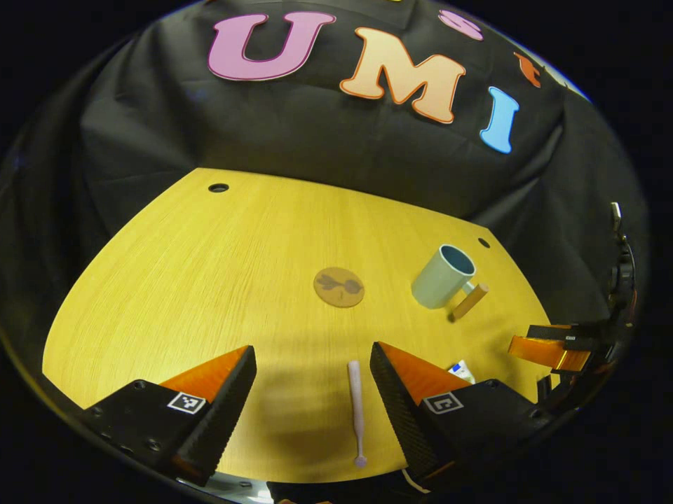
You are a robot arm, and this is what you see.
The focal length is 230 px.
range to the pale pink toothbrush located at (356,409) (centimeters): 19.0
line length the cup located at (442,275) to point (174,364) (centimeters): 38.3
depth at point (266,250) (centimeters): 36.6
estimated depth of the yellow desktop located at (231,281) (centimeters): 29.8
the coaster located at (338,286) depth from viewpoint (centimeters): 33.9
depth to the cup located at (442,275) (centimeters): 31.1
